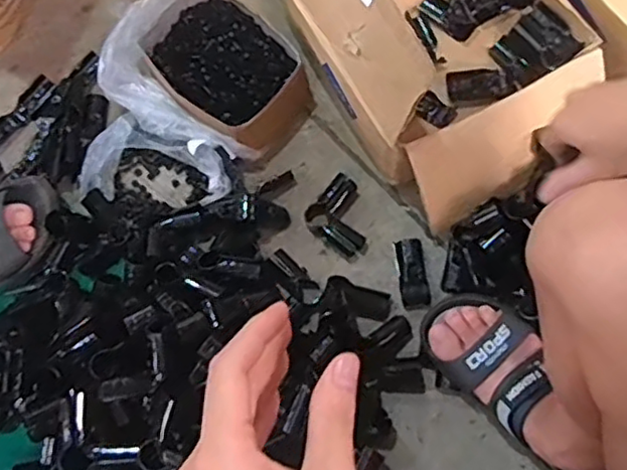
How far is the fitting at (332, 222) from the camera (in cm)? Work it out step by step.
Edges: (310, 204), (364, 252)
Real span ≈ 9.3 cm
Span in the image = sqrt((364 - 310)^2 + (252 - 204)^2) = 72 px
Focal length ≈ 650 px
Depth = focal length * real span / span in the image = 650 * 9.3 / 72 = 84.0 cm
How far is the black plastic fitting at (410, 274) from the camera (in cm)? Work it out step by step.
Edges: (405, 239), (418, 309)
Real span ≈ 9.0 cm
Span in the image = sqrt((418 - 405)^2 + (309 - 239)^2) = 71 px
Depth = focal length * real span / span in the image = 650 * 9.0 / 71 = 82.4 cm
